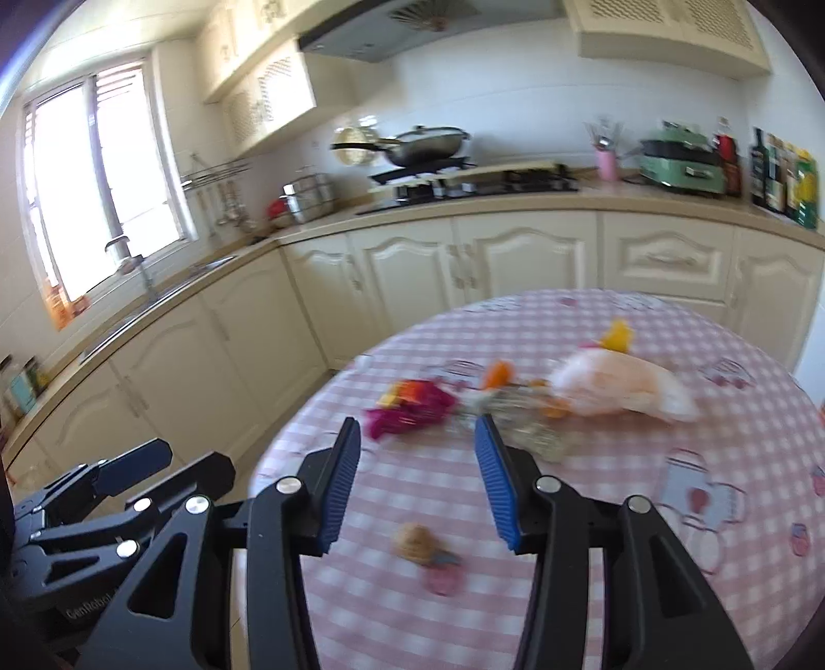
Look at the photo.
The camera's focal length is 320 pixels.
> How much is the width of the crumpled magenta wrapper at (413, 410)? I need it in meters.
Roughly 0.04 meters.
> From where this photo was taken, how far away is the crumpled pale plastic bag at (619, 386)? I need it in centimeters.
Roughly 19 centimeters.
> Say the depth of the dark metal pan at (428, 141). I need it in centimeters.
Roughly 95 centimeters.
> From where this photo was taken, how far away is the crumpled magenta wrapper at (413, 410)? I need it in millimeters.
Roughly 258 millimeters.
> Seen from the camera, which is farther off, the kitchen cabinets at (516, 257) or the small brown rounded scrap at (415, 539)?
The kitchen cabinets.
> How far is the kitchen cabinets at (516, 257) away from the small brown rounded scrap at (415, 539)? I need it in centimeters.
Roughly 79 centimeters.
